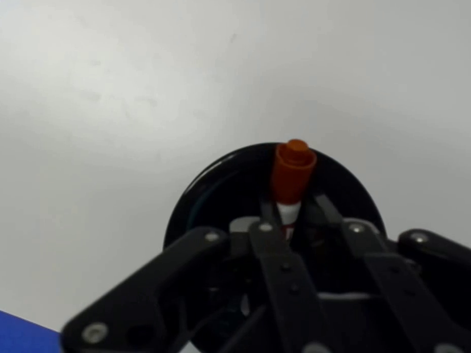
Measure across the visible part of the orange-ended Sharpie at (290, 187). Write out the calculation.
Physical span ~ 1.5 cm
Endpoints: (270, 181), (304, 192)
Apparent span = sqrt((304 - 270)**2 + (192 - 181)**2) = 36 px
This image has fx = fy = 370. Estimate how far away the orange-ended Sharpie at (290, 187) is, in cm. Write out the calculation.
Distance = focal length * physical span / apparent span = 370 * 1.5 / 36 = 15.4 cm
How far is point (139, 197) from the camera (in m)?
0.25
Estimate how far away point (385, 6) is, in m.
0.30
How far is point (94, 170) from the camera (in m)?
0.25
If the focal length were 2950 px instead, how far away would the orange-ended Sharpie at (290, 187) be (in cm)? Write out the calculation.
Distance = focal length * physical span / apparent span = 2950 * 1.5 / 36 = 122.9 cm
